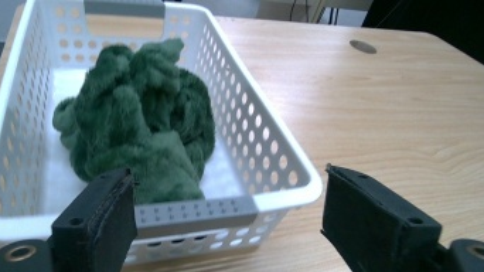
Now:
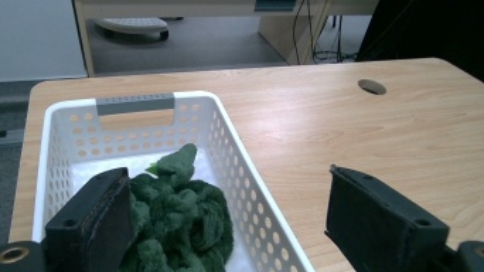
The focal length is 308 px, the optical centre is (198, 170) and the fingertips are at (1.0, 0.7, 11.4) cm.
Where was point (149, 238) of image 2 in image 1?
[126, 85]
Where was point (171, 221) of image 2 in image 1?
[152, 75]
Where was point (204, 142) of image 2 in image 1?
[192, 59]
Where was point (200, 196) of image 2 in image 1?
[183, 80]
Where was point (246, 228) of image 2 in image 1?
[230, 133]
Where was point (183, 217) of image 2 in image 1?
[164, 77]
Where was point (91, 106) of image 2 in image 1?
[78, 2]
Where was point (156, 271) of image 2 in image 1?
[131, 114]
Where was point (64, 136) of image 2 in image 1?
[47, 33]
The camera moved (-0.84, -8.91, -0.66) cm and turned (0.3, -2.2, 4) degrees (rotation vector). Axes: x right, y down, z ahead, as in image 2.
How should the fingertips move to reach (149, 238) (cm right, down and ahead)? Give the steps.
In image 1: (126, 85)
Lens distortion: small
Corrected for the turn = (126, 85) rotated by (-0.3, 2.2, -4) degrees = (133, 92)
Shift in y = 92 - 238 = -146 px
Pixels from centre = 92 - 170 = -78 px
Depth = (focal length * move down - pixels from centre * move ahead) / shift = (308 * (-8.91) - (-78) * (-0.66)) / (-146) = (-2744.28 - 51.48) / (-146) = -2795.76 / (-146) = 19.1 cm
Right of the camera = (x - centre x) * depth / focal length = (149 - 198) * 19.1 / 308 = -3.0 cm
Down from the camera = (y - centre y) * depth / focal length = (238 - 170) * 19.1 / 308 = 4.2 cm
Offset = (right, down, depth) - fingertips = (-3.0, 4.2, 19.1) - (1.0, 0.7, 11.4) = (-4.0, 3.5, 7.7) cm
Between the fingers? no
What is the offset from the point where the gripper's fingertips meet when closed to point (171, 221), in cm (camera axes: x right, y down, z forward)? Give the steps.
In image 1: (152, 75)
Lens distortion: small
Corrected for the turn = (152, 75) rotated by (-0.3, 2.2, -4) degrees = (158, 80)
Shift in y = 80 - 221 = -141 px
Pixels from centre = 80 - 170 = -90 px
Depth = (focal length * move down - pixels from centre * move ahead) / shift = (308 * (-8.91) - (-90) * (-0.66)) / (-141) = (-2744.28 - 59.4) / (-141) = -2803.68 / (-141) = 19.9 cm
Right of the camera = (x - centre x) * depth / focal length = (171 - 198) * 19.9 / 308 = -1.7 cm
Down from the camera = (y - centre y) * depth / focal length = (221 - 170) * 19.9 / 308 = 3.3 cm
Offset = (right, down, depth) - fingertips = (-1.7, 3.3, 19.9) - (1.0, 0.7, 11.4) = (-2.7, 2.6, 8.5) cm
Between the fingers? no
